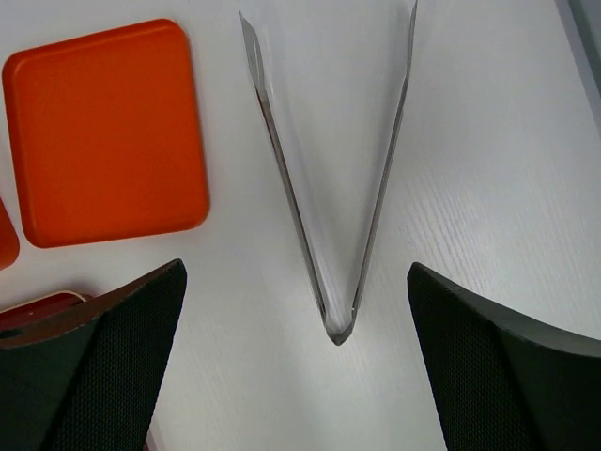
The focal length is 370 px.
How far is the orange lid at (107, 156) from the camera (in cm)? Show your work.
Actual size ~ 18.6 cm
Endpoints: (92, 35), (118, 237)
Size in pixels = sqrt((118 - 92)**2 + (237 - 35)**2) = 204 px
Distance from the camera = focal length * actual size / size in pixels = 370 * 18.6 / 204 = 33.7 cm
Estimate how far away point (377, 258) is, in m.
0.305
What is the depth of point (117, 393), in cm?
9.6
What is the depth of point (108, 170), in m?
0.336
